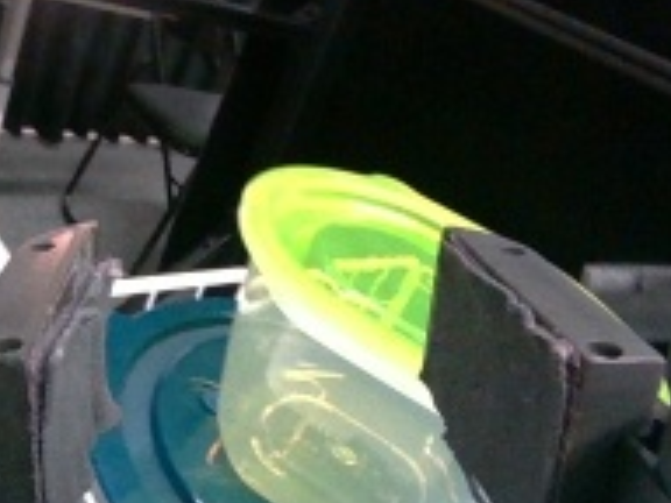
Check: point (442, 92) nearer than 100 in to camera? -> Yes.
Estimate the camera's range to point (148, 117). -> ~182.0 cm.
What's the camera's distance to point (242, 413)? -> ~17.8 cm.
